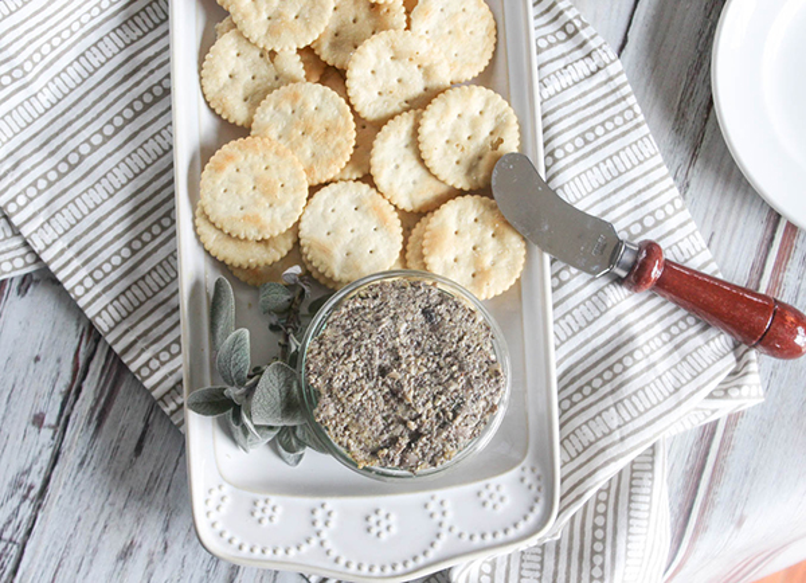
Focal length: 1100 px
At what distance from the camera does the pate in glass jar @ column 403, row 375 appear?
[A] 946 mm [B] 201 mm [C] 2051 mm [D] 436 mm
[D]
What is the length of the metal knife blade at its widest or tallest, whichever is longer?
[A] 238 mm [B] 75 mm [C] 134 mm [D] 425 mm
[B]
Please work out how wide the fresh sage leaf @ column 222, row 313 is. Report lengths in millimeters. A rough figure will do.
10 mm
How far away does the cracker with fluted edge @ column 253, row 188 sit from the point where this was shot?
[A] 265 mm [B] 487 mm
[B]
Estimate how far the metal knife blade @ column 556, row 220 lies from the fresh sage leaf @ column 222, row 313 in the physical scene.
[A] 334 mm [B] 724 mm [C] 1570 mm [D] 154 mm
[D]
